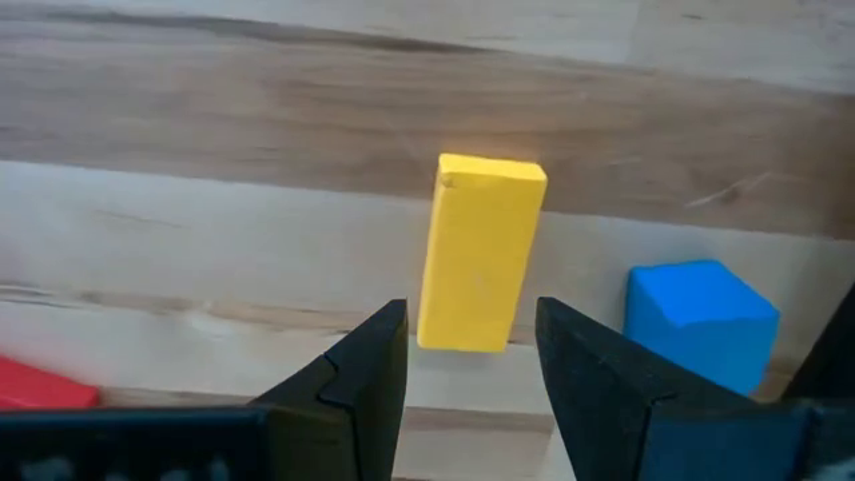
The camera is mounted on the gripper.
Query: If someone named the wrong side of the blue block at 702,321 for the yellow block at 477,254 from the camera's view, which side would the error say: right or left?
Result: right
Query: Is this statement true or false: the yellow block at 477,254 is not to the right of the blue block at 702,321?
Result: true
